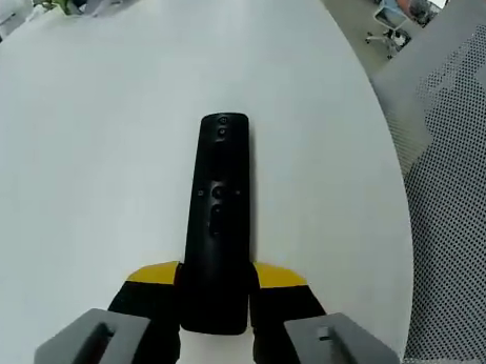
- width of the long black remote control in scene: 3.4 centimeters
